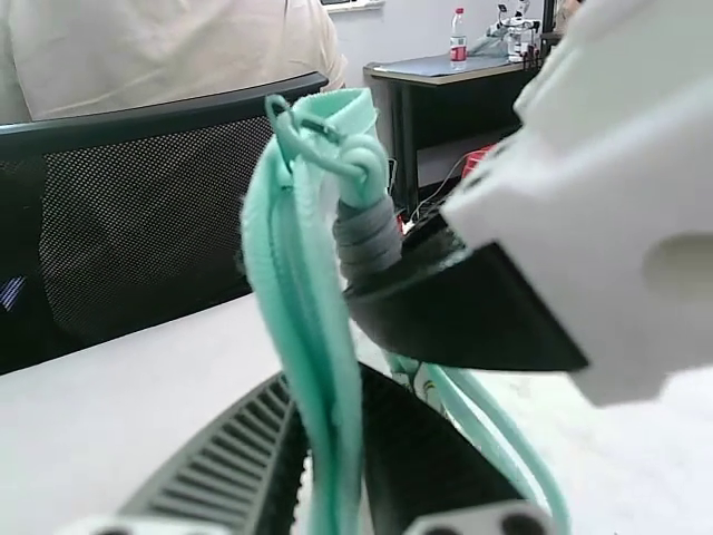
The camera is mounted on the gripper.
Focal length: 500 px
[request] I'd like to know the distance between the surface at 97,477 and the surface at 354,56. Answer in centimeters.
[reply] 231.4 centimeters
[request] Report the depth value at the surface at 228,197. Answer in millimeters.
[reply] 606 millimeters
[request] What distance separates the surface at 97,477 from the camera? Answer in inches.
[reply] 13.1 inches
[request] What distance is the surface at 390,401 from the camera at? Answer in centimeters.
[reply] 11.2 centimeters
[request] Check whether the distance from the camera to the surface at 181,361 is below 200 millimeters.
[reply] No
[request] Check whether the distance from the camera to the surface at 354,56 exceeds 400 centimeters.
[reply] No
